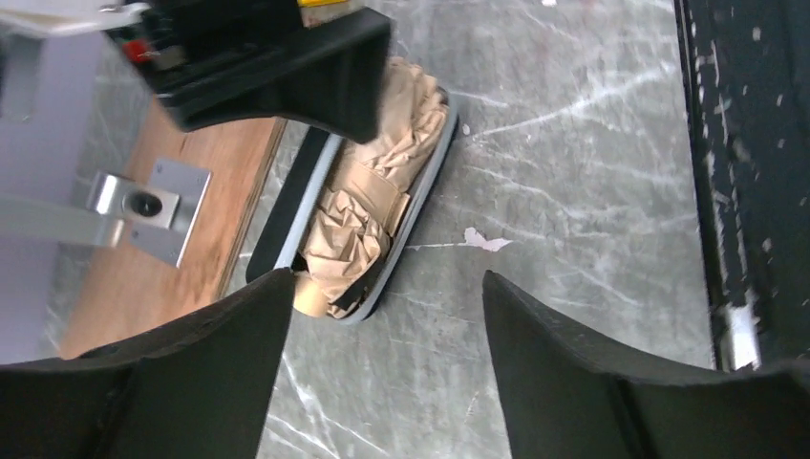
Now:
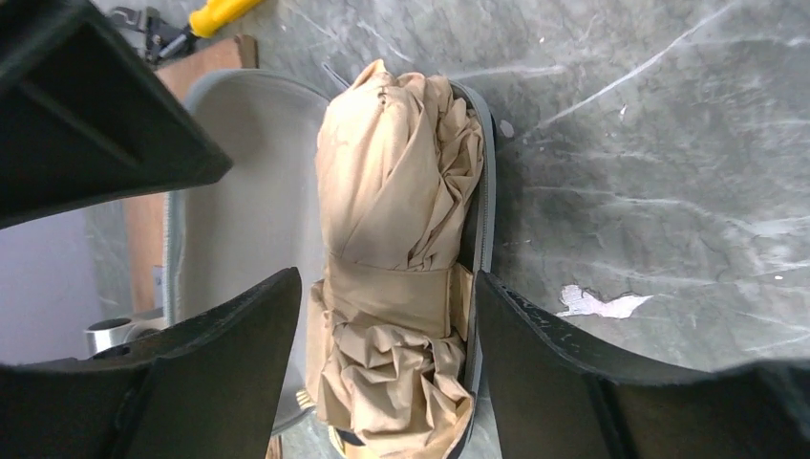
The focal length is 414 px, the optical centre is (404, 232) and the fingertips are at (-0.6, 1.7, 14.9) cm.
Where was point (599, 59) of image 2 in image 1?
[526, 107]
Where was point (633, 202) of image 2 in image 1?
[519, 186]
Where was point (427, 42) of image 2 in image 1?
[437, 66]
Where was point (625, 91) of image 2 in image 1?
[533, 127]
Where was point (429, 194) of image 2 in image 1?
[399, 131]
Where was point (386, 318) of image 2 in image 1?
[349, 192]
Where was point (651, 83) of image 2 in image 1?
[547, 127]
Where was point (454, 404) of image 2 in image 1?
[367, 256]
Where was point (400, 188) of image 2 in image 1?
[384, 118]
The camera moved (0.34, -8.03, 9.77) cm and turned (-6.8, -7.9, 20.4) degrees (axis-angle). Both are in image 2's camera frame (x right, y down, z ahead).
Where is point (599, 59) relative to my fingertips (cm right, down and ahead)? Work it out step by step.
In image 1: (526, 107)
Lens distortion: small
With the camera's turn undone = (526, 107) rotated by (6.8, 7.9, -20.4) degrees = (531, -5)
Shift in x = 531 − 599 = -68 px
Pixels from centre = 531 − 404 = 127 px
Depth = (focal length × move right − pixels from centre × move ahead) ÷ shift = (414 × 0.34 − 127 × 9.77) ÷ (-68) = (140.76 − 1240.79) ÷ (-68) = -1100.03 ÷ (-68) = 16.2 cm
Right of the camera = (x − centre x) × depth ÷ focal length = (599 − 404) × 16.2 ÷ 414 = 7.6 cm
Down from the camera = (y − centre y) × depth ÷ focal length = (59 − 232) × 16.2 ÷ 414 = -6.8 cm
From the fingertips = (right, down, depth) − fingertips = (7.6, -6.8, 16.2) − (-0.6, 1.7, 14.9) = (8.2, -8.5, 1.3) cm
Would the fingertips close on that exact spot? no
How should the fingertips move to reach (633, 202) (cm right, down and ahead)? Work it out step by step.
In image 1: (519, 186)
Lens distortion: small
With the camera's turn undone = (519, 186) rotated by (6.8, 7.9, -20.4) degrees = (552, 82)
Shift in y = 82 − 202 = -120 px
Pixels from centre = 82 − 232 = -150 px
Depth = (focal length × move down − pixels from centre × move ahead) ÷ shift = (414 × (-8.03) − (-150) × 9.77) ÷ (-120) = (-3324.42 − (-1465.5)) ÷ (-120) = -1858.92 ÷ (-120) = 15.5 cm
Right of the camera = (x − centre x) × depth ÷ focal length = (633 − 404) × 15.5 ÷ 414 = 8.6 cm
Down from the camera = (y − centre y) × depth ÷ focal length = (202 − 232) × 15.5 ÷ 414 = -1.1 cm
From the fingertips = (right, down, depth) − fingertips = (8.6, -1.1, 15.5) − (-0.6, 1.7, 14.9) = (9.2, -2.8, 0.6) cm
Would the fingertips close on that exact spot? no
